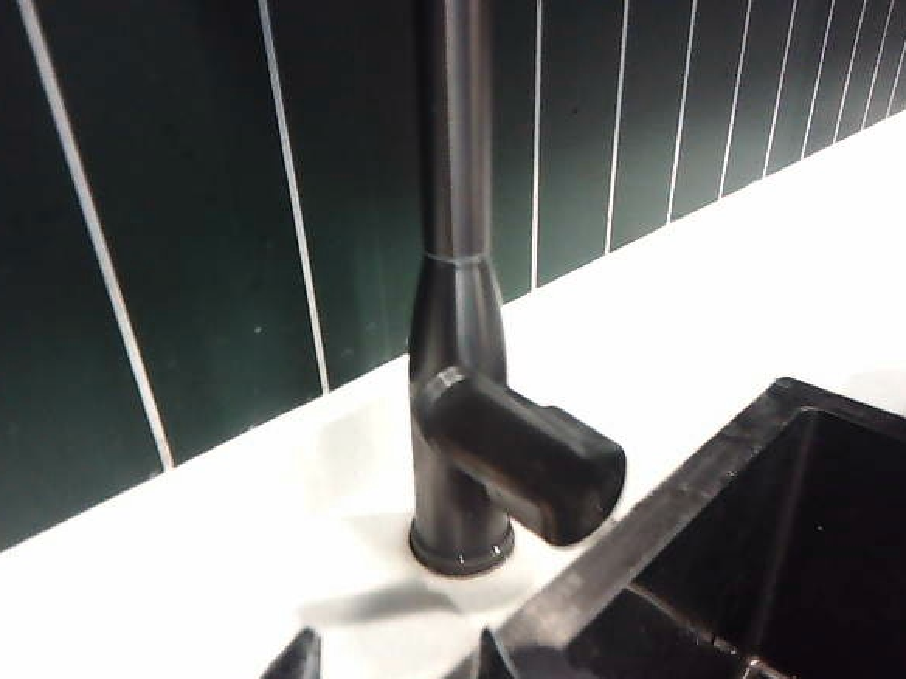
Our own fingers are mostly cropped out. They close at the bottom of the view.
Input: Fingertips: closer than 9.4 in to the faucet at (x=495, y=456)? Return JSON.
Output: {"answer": true}
